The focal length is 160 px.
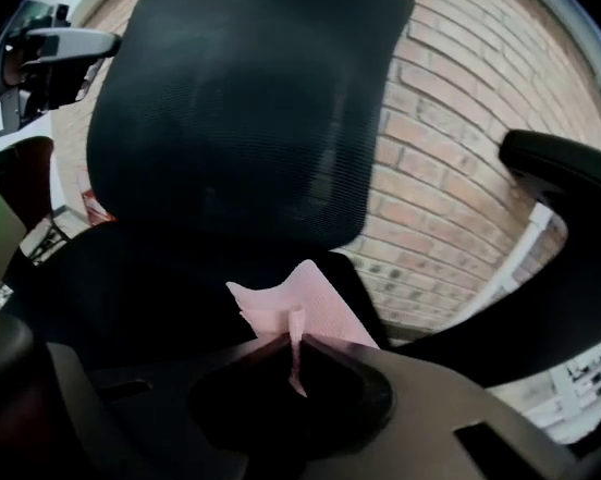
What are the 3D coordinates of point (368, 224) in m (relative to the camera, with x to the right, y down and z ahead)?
(0.187, -0.043, 0.435)

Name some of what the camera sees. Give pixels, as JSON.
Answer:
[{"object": "pink cloth", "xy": [310, 305]}]

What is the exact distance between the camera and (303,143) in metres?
0.193

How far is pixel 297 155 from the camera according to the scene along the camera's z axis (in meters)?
0.198

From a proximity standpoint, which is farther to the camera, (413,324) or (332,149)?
(413,324)

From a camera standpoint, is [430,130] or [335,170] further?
[430,130]

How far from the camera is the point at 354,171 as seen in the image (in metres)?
0.203

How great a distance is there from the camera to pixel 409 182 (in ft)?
1.171

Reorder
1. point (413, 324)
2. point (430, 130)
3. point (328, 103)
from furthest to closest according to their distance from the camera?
point (413, 324) > point (430, 130) > point (328, 103)

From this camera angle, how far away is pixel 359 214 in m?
0.240

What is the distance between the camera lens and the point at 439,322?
0.585 metres

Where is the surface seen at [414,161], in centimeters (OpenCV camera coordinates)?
(27.0, -18.8, 33.1)

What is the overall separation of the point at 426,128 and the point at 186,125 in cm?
46.5

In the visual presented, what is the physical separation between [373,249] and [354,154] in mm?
344

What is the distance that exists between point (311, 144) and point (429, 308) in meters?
0.747

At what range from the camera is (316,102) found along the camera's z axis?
0.582ft

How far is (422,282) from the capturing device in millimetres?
494

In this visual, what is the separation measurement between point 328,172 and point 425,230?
1.238 feet
